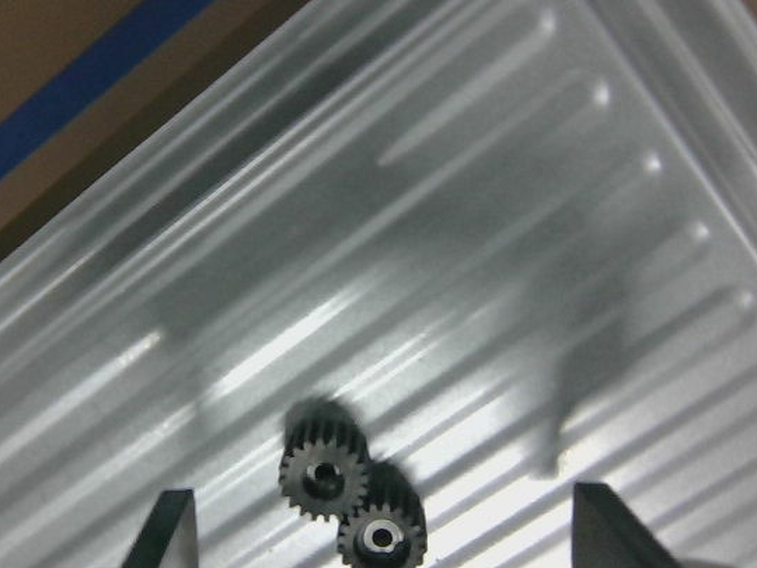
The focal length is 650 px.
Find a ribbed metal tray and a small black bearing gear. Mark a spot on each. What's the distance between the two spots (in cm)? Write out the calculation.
Ribbed metal tray: at (467, 209), depth ≈ 15.1 cm
Small black bearing gear: at (383, 543), depth ≈ 15.6 cm
Offset in the image plane ≈ 8.2 cm
Depth offset = 15.6 − 15.1 = 0.5 cm
Distance = √(offset in the image plane² + depth offset²) = √(8.2² + 0.5²) = 8.2 cm
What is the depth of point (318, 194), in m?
0.15
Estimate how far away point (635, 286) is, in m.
0.15
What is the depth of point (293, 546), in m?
0.17
